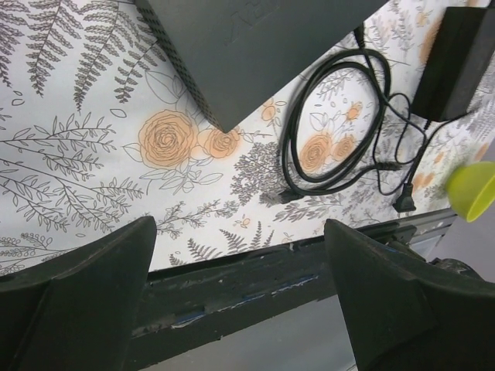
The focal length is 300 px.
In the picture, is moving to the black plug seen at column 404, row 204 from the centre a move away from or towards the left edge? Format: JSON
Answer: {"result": "away from"}
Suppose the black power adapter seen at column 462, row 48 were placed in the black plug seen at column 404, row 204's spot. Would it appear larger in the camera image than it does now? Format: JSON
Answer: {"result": "no"}
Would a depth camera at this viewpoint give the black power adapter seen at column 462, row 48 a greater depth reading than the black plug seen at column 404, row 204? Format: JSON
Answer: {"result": "no"}
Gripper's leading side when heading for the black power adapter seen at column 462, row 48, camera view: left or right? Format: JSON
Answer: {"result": "right"}
